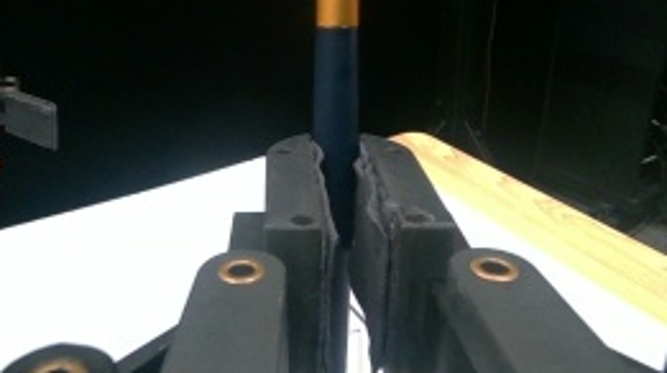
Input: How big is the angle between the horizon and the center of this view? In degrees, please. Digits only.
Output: 30
